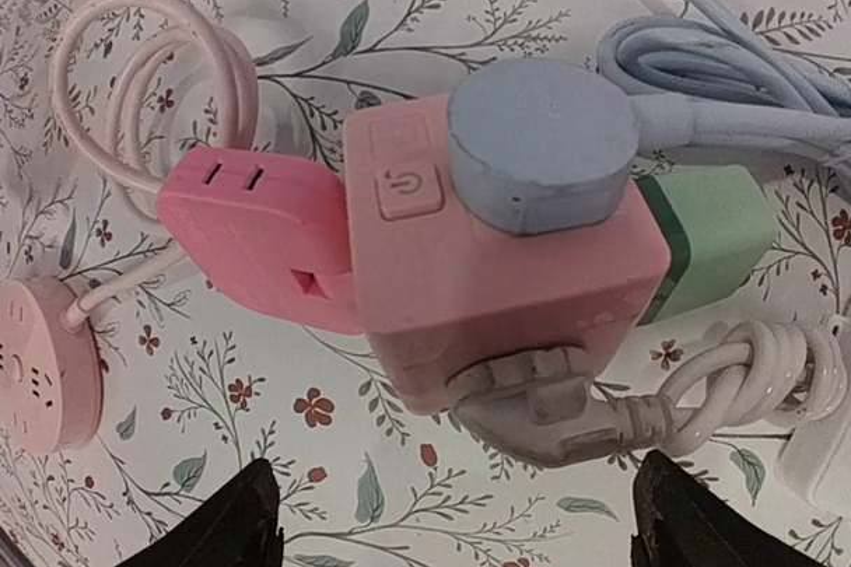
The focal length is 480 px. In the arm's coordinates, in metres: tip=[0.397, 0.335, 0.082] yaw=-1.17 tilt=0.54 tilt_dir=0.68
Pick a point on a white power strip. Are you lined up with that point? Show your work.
White power strip: pixel (837, 459)
Spot straight below the gripper: (486, 405)
Offset right in the image ~ 0.143 m
Offset up in the image ~ -0.034 m
Image right, in the arm's axes = (cos(yaw), sin(yaw)) = (cos(-1.17), sin(-1.17)) = (0.390, -0.921)
Image up, in the arm's axes = (-sin(yaw), cos(yaw)) = (0.921, 0.390)
Move = offset right * image right + offset up * image up = 0.143 * (0.390, -0.921) + (-0.034) * (0.921, 0.390) = (0.024, -0.145) m
Goal = tip + move = (0.397, 0.335) + (0.024, -0.145) = (0.421, 0.190) m
Distance to move = sqrt(0.024**2 + (-0.145)**2) = 0.147 m
Lined up (within 0.02 m)? 0.147 >= 0.02, so no
